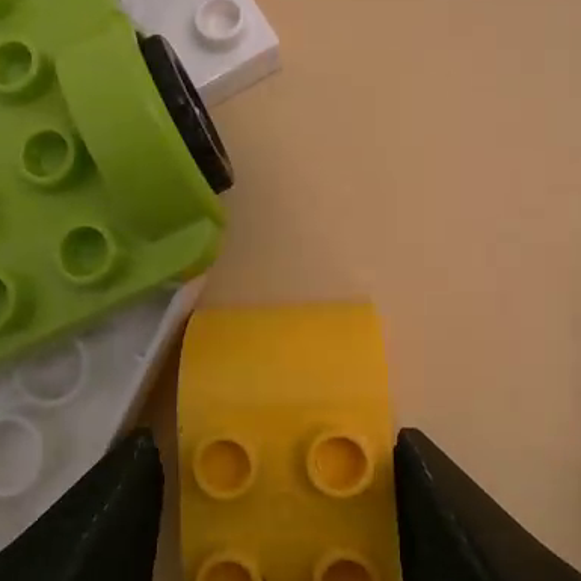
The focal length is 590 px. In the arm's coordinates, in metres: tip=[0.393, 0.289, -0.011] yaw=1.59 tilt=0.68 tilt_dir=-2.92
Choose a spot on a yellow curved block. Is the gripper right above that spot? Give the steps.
Yellow curved block: at (287, 381)
Spot straight below the gripper: (271, 462)
Error right in the image ≈ 0.004 m
Error up in the image ≈ 0.014 m
Image right, in the arm's axes = (cos(yaw), sin(yaw)) = (cos(1.59), sin(1.59)) = (-0.019, 1.000)
Image up, in the arm's axes = (-sin(yaw), cos(yaw)) = (-1.000, -0.019)
Move = error right × image right + error up × image up = 0.004 × (-0.019, 1.000) + 0.014 × (-1.000, -0.019) = (-0.014, 0.004) m
New position = tip + move = (0.393, 0.289) + (-0.014, 0.004) = (0.379, 0.293) m
Distance to move = √((-0.014)² + 0.004²) = 0.015 m
Lined up (within 0.02 m)? 0.015 < 0.02, so yes
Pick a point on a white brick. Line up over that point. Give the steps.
White brick: at (202, 14)
Spot straight below the gripper: (271, 462)
Error right in the image ≈ -0.011 m
Error up in the image ≈ 0.079 m
Image right, in the arm's axes = (cos(yaw), sin(yaw)) = (cos(1.59), sin(1.59)) = (-0.019, 1.000)
Image up, in the arm's axes = (-sin(yaw), cos(yaw)) = (-1.000, -0.019)
Move = error right × image right + error up × image up = -0.011 × (-0.019, 1.000) + 0.079 × (-1.000, -0.019) = (-0.079, -0.013) m
New position = tip + move = (0.393, 0.289) + (-0.079, -0.013) = (0.314, 0.276) m
Distance to move = √((-0.079)² + (-0.013)²) = 0.080 m
Lined up to begin with (within 0.02 m)? 0.080 ≥ 0.02, so no
